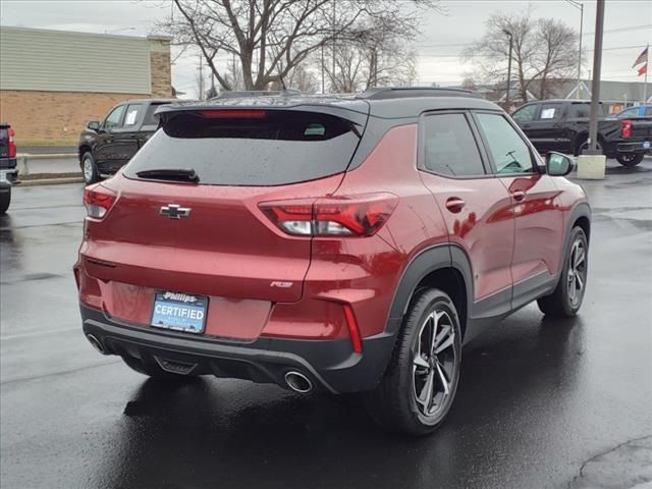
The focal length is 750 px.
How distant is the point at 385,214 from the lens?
11.6 ft

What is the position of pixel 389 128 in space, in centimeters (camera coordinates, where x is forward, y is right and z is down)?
(384, 33, -59)

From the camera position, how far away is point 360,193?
3.48 m

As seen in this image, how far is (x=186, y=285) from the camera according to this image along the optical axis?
3.55m

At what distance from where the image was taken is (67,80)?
4138cm

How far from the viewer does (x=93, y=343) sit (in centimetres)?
403

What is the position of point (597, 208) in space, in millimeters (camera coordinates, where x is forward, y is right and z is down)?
(13445, 4879, -650)

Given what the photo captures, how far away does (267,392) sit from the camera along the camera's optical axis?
4.60 meters

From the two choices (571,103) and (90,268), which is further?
(571,103)

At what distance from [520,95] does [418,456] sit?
73.4m

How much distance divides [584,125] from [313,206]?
2046 centimetres

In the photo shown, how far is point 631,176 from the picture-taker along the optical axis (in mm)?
20078

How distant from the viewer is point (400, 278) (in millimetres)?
3576

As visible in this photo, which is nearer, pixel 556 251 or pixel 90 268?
pixel 90 268

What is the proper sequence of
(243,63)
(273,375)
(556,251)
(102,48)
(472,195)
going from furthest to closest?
(102,48)
(243,63)
(556,251)
(472,195)
(273,375)

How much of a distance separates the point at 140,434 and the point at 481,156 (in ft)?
8.58

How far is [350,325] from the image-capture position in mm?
3385

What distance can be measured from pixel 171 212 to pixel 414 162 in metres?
1.28

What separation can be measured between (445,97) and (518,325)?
91.7 inches

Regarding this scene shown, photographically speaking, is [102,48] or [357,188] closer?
[357,188]

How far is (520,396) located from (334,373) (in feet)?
5.26

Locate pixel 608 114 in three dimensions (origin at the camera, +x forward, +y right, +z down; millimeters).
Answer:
(23750, 8974, -4123)

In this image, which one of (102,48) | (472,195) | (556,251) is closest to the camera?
(472,195)
